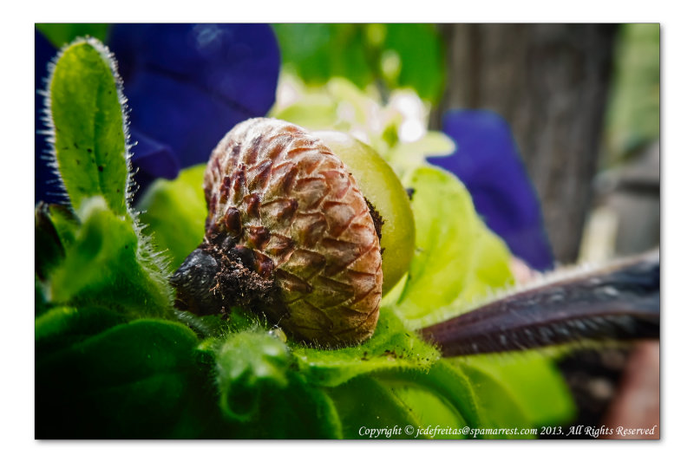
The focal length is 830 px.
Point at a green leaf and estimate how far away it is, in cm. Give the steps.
Pixel: (122, 384)
Edges: (36, 401), (207, 367)
Apparent span = √((207 − 36)² + (401 − 367)²) = 174 px
Actual span ≈ 1.4 cm
Depth = focal length × actual span / apparent span = 830 × 1.4 / 174 = 6.7 cm
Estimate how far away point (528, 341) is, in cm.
7.4
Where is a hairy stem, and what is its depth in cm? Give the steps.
Pixel: (562, 312)
Edges: (425, 338), (659, 291)
Apparent span = √((659 − 425)² + (338 − 291)²) = 239 px
Actual span ≈ 2.1 cm
Depth = focal length × actual span / apparent span = 830 × 2.1 / 239 = 7.3 cm
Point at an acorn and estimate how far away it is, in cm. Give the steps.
Pixel: (292, 236)
Edges: (214, 149), (374, 328)
Apparent span = √((374 − 214)² + (328 − 149)²) = 240 px
Actual span ≈ 1.8 cm
Depth = focal length × actual span / apparent span = 830 × 1.8 / 240 = 6.2 cm
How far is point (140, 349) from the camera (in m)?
0.07
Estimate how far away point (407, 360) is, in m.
0.06
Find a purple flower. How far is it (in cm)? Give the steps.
Pixel: (179, 90)
Edges: (36, 149), (278, 50)
Apparent span = √((278 − 36)² + (149 − 50)²) = 261 px
Actual span ≈ 2.8 cm
Depth = focal length × actual span / apparent span = 830 × 2.8 / 261 = 8.9 cm
